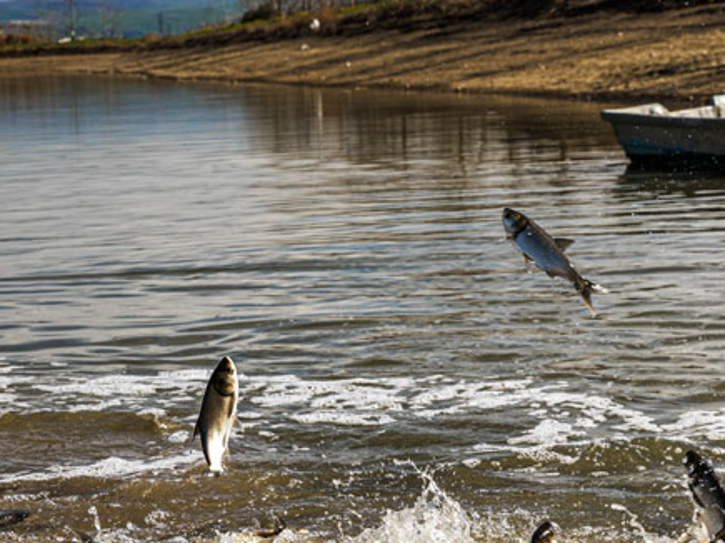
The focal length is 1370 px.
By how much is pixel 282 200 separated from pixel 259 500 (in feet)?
37.4

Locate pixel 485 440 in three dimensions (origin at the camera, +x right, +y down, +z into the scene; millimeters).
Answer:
(651, 891, 7203)

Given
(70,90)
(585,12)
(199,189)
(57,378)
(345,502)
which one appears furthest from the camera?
(70,90)

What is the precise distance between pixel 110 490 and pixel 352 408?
1.63m

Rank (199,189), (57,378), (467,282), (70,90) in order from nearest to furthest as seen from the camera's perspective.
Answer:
(57,378), (467,282), (199,189), (70,90)

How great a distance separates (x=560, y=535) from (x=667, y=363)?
114 inches

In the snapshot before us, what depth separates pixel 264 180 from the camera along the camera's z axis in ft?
66.6

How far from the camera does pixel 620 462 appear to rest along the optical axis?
6.72 meters

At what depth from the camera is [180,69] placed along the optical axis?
6783 cm

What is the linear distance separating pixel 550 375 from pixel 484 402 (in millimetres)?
639

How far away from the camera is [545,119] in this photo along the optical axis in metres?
29.0

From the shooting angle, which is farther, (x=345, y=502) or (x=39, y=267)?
(x=39, y=267)

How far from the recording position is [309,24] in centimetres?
6671

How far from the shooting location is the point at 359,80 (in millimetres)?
46800

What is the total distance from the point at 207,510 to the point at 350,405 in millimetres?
1687

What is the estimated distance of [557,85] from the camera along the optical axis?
118 feet

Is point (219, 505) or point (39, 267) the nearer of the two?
point (219, 505)

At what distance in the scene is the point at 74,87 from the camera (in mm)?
56781

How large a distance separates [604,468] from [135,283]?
653 centimetres

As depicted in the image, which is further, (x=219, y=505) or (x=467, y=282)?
(x=467, y=282)

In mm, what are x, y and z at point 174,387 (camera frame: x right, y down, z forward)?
(-1171, 724, 8697)

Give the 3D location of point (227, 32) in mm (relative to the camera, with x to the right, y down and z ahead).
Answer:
(-7576, -13512, 78104)

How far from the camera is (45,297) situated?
11.9m
